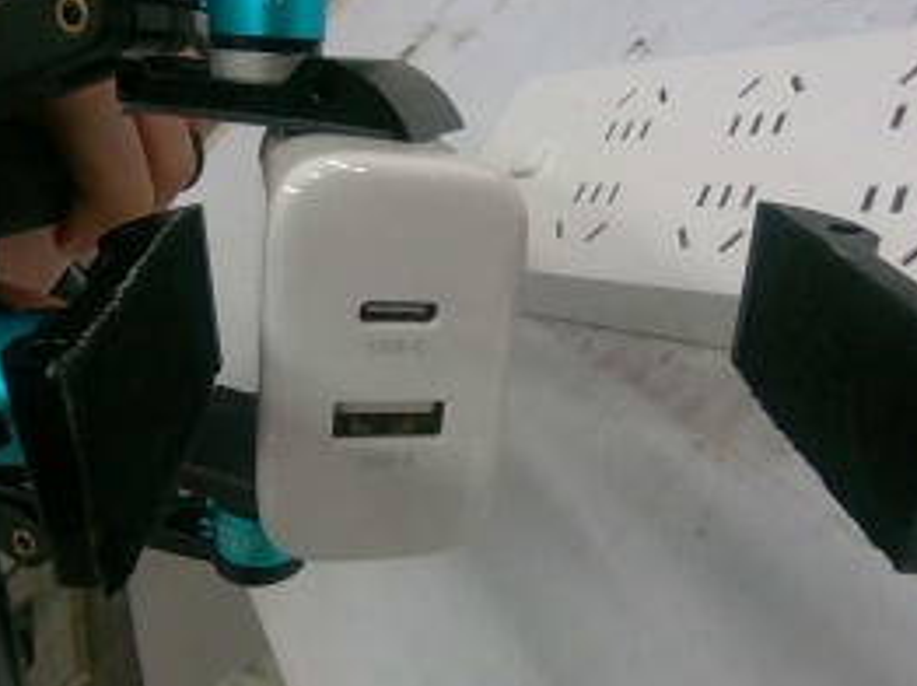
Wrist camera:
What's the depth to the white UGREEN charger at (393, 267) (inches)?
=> roughly 2.8 in
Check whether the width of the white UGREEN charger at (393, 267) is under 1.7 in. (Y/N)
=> Y
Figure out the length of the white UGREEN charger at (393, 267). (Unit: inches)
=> roughly 1.7 in
